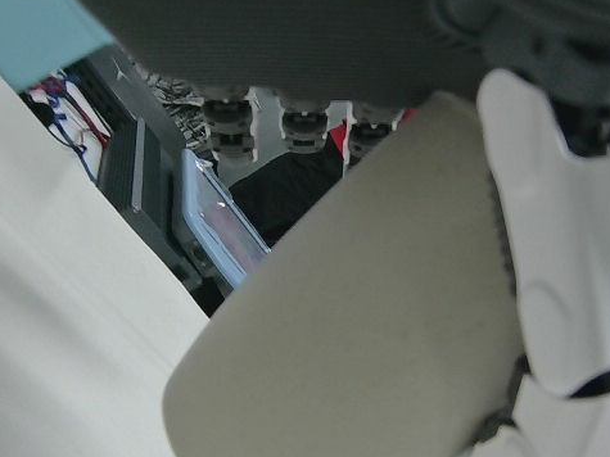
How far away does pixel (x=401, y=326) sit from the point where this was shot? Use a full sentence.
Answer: In camera coordinates, pixel (x=401, y=326) has a depth of 10.7 cm.
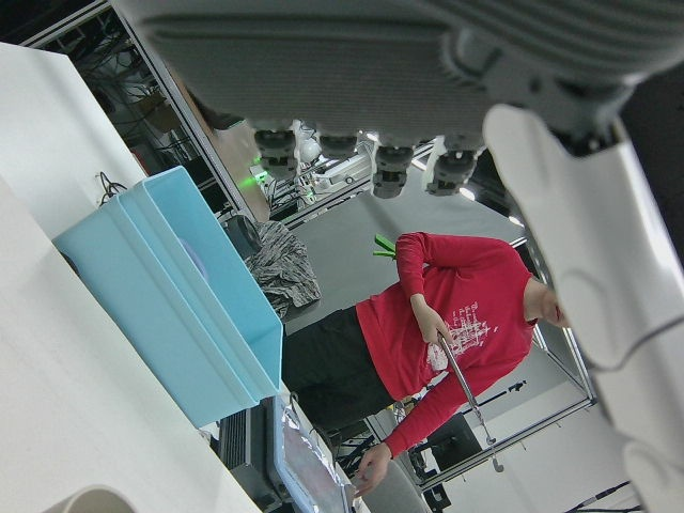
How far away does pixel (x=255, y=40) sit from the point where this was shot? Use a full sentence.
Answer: In camera coordinates, pixel (x=255, y=40) has a depth of 7.8 cm.
